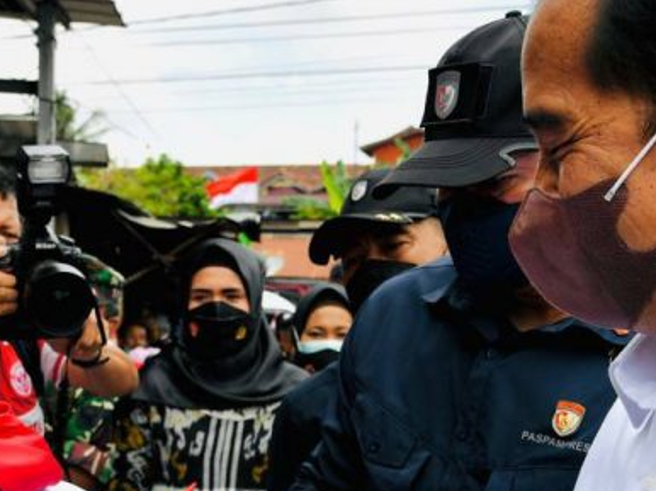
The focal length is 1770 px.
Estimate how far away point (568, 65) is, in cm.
104.3
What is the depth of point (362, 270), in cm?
234.1
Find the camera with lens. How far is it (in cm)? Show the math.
Position in the image: (43, 255)
Opposite edges: (41, 146), (45, 337)
Span in the image = √((45 − 41)² + (337 − 146)²) = 191 px
Physical span ≈ 21.5 cm
Distance = focal length × physical span / span in the image = 1770 × 21.5 / 191 = 199.2 cm
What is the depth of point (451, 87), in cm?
149.9
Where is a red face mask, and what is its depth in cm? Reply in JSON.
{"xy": [595, 247], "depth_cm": 106.7}
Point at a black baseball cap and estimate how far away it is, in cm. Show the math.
Position in the image: (471, 112)
Opposite edges: (435, 186), (519, 14)
Span in the image = √((519 − 435)² + (186 − 14)²) = 191 px
Physical span ≈ 15.9 cm
Distance = focal length × physical span / span in the image = 1770 × 15.9 / 191 = 147.3 cm
